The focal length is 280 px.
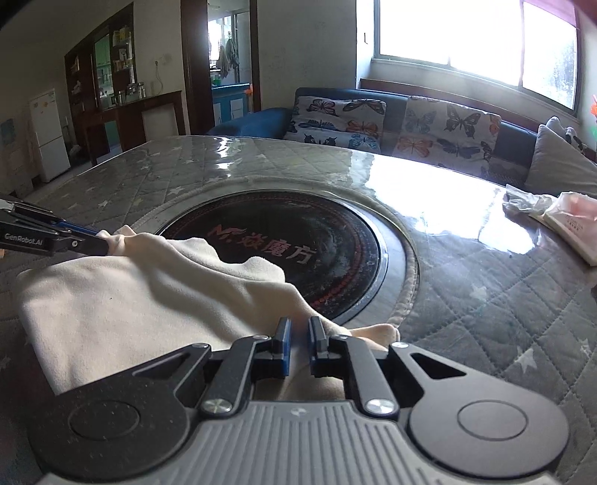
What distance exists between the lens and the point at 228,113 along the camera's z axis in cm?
306.5

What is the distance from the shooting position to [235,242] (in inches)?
10.36

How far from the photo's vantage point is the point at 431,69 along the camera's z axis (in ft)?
5.705

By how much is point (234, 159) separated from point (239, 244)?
0.265 meters

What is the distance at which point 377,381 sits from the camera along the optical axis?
0.217 ft

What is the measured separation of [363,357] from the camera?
80 millimetres

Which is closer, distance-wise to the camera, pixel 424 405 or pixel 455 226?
pixel 424 405

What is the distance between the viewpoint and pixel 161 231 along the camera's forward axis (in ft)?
0.939

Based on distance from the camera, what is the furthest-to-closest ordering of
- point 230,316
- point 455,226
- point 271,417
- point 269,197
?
point 269,197
point 455,226
point 230,316
point 271,417

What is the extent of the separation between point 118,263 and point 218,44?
14.086 feet

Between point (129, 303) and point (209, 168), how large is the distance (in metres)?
0.332

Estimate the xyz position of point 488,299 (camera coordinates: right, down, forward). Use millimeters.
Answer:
(157, 34, 190)

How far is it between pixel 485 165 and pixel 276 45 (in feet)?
5.592

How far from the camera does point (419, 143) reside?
1445 mm

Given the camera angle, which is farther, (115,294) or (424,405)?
(115,294)

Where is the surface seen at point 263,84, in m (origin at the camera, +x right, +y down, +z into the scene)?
(-0.287, -1.392, 1.885)

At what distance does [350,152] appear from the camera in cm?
49.0
